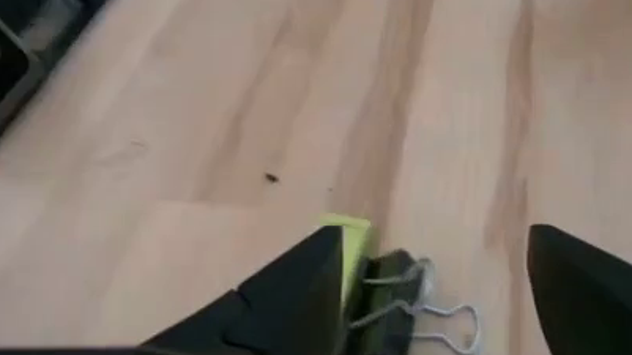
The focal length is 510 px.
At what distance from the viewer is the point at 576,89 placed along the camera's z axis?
191 millimetres

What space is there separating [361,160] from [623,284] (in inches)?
5.22

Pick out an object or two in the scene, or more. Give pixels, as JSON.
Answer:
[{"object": "wire-handled binder clip", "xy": [407, 317]}]

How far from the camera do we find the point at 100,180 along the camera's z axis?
0.223 m

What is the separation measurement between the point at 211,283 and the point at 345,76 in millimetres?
103

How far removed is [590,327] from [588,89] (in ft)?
0.477

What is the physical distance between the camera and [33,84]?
0.861 feet

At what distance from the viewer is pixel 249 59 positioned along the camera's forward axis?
0.246 m

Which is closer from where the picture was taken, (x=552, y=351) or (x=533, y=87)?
(x=552, y=351)

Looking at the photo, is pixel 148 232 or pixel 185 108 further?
pixel 185 108

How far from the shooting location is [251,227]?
19.1 cm

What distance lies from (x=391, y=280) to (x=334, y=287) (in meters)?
0.067

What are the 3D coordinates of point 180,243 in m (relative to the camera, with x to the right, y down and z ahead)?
(-0.048, 0.024, 0.195)

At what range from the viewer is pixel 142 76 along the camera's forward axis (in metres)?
0.257

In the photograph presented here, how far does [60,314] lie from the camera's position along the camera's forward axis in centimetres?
19.0

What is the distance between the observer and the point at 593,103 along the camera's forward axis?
18.5 centimetres

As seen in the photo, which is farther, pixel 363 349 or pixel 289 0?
pixel 289 0

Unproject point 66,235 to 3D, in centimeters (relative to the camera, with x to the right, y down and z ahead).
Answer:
(-9.4, 2.2, 21.0)
